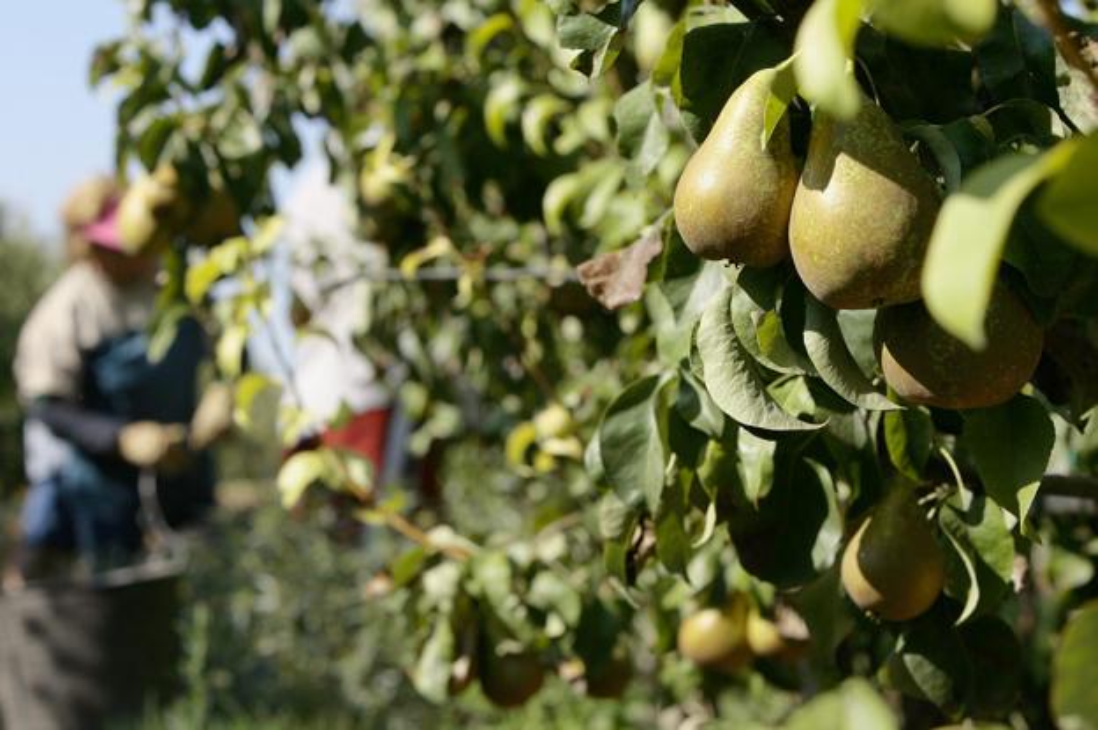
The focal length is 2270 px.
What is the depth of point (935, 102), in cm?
120.1
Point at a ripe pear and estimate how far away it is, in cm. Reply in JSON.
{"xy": [861, 213], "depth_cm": 102.0}
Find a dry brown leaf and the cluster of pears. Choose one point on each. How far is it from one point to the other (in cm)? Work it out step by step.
Dry brown leaf: at (622, 271), depth ≈ 133.2 cm
Cluster of pears: at (847, 238), depth ≈ 101.9 cm
Difference across the image ≈ 9.1 cm
Depth difference = 133.2 − 101.9 = 31.3 cm
Total distance = √(difference across the image² + depth difference²) = √(9.1² + 31.3²) = 32.6 cm
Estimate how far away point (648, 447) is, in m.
1.33
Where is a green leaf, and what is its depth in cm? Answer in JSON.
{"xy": [979, 240], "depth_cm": 76.6}
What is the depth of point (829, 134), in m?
1.05
